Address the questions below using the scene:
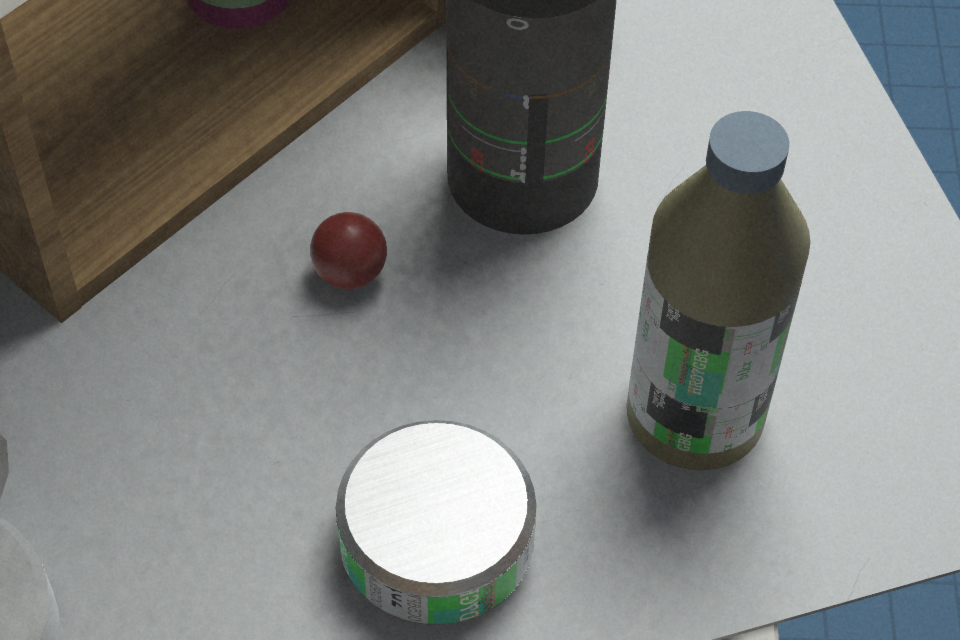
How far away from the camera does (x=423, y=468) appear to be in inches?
31.18

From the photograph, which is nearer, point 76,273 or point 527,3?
point 527,3

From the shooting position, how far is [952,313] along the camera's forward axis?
88.5cm

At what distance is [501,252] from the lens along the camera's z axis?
35.53 inches

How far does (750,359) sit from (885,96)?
0.26 metres

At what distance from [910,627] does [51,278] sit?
981 millimetres

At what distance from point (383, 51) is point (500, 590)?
316 millimetres

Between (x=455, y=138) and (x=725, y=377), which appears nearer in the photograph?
(x=725, y=377)

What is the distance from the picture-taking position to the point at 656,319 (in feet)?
2.51

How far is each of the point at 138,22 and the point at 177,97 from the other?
5.8 centimetres

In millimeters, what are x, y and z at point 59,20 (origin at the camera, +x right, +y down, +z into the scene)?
(-220, -157, 971)

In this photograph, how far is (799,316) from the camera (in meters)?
0.88

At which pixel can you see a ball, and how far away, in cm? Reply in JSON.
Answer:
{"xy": [348, 250], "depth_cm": 86.1}

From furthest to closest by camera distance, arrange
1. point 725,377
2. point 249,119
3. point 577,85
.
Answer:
point 249,119, point 577,85, point 725,377

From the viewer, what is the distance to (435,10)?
97.7 centimetres

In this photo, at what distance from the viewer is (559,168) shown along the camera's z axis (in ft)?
2.86

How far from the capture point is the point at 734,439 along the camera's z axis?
81.6cm

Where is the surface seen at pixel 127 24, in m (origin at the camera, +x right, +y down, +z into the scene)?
(-0.184, -0.154, 0.970)
